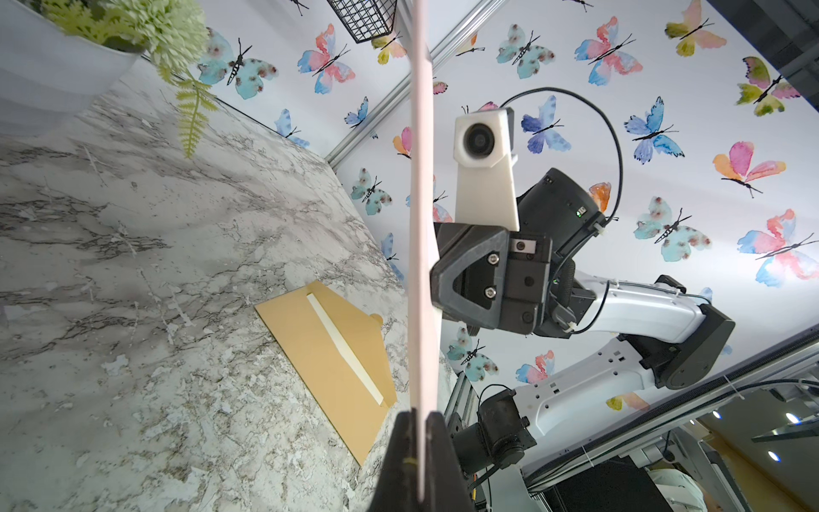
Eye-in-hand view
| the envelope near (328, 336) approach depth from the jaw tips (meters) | 0.27 |
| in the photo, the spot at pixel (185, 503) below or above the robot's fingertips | below |
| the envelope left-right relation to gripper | left |
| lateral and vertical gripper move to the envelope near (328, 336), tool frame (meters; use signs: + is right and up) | (-0.13, -0.20) |
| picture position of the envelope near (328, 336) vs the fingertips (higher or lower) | higher |
